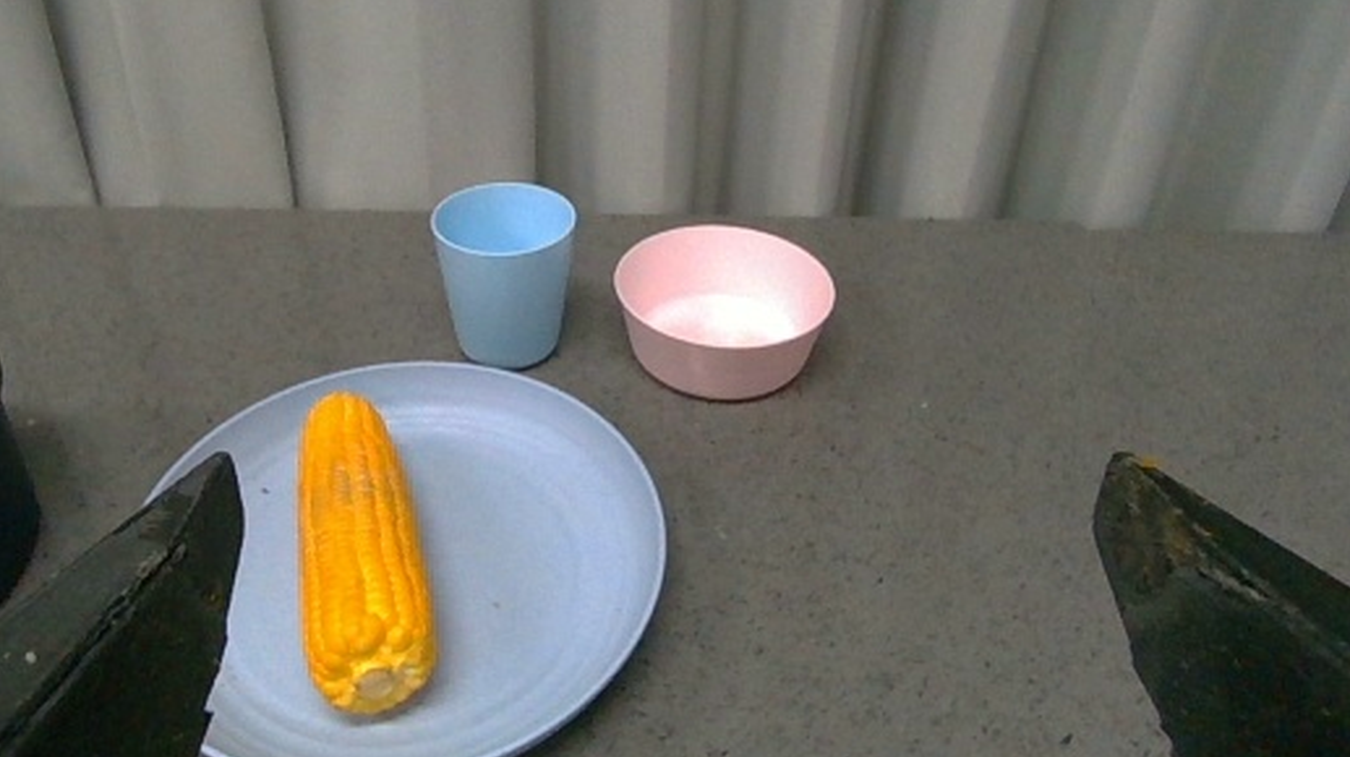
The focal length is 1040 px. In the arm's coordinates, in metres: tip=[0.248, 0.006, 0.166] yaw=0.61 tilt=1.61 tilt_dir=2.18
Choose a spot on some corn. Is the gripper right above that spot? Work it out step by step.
Corn: at (369, 638)
Where the gripper would land: below the image
Offset right in the image ≈ -0.081 m
Offset up in the image ≈ 0.181 m
Image right, in the arm's axes = (cos(yaw), sin(yaw)) = (cos(0.61), sin(0.61)) = (0.820, 0.573)
Image up, in the arm's axes = (-sin(yaw), cos(yaw)) = (-0.573, 0.820)
Move = offset right × image right + offset up × image up = -0.081 × (0.820, 0.573) + 0.181 × (-0.573, 0.820) = (-0.170, 0.102) m
Goal = tip + move = (0.248, 0.006) + (-0.170, 0.102) = (0.078, 0.108) m
Length of the move = √((-0.170)² + 0.102²) = 0.198 m
Lined up (within 0.02 m)? 0.198 ≥ 0.02, so no
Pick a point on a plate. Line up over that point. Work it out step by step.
Plate: at (539, 507)
Where the gripper would land: below the image
Offset right in the image ≈ -0.024 m
Offset up in the image ≈ 0.287 m
Image right, in the arm's axes = (cos(yaw), sin(yaw)) = (cos(0.61), sin(0.61)) = (0.820, 0.573)
Image up, in the arm's axes = (-sin(yaw), cos(yaw)) = (-0.573, 0.820)
Move = offset right × image right + offset up × image up = -0.024 × (0.820, 0.573) + 0.287 × (-0.573, 0.820) = (-0.184, 0.222) m
Goal = tip + move = (0.248, 0.006) + (-0.184, 0.222) = (0.064, 0.228) m
Length of the move = √((-0.184)² + 0.222²) = 0.288 m
Lined up before moving (within 0.02 m)? 0.288 ≥ 0.02, so no
